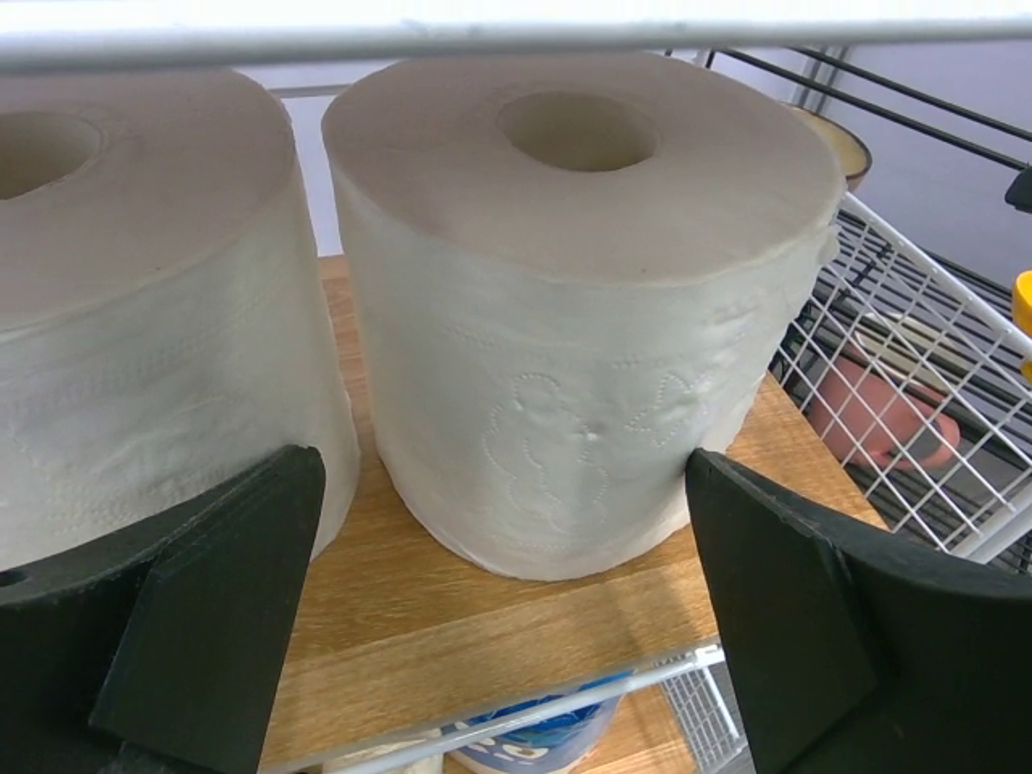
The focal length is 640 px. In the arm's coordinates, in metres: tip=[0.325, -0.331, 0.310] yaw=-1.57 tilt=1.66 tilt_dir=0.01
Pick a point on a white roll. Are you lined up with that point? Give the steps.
White roll: at (589, 237)
Spot straight below the gripper: (503, 467)
Gap right in the picture ≈ 0.009 m
Gap up in the picture ≈ -0.002 m
Picture right, in the arm's axes = (cos(yaw), sin(yaw)) = (cos(-1.57), sin(-1.57)) = (0.001, -1.000)
Picture up, in the arm's axes = (-sin(yaw), cos(yaw)) = (1.000, 0.001)
Move = gap right × picture right + gap up × picture up = 0.009 × (0.001, -1.000) + (-0.002) × (1.000, 0.001) = (-0.002, -0.009) m
New position = tip + move = (0.325, -0.331) + (-0.002, -0.009) = (0.323, -0.340) m
Length of the move = √((-0.002)² + (-0.009)²) = 0.009 m
Lined up (within 0.02 m)? 0.009 < 0.02, so yes
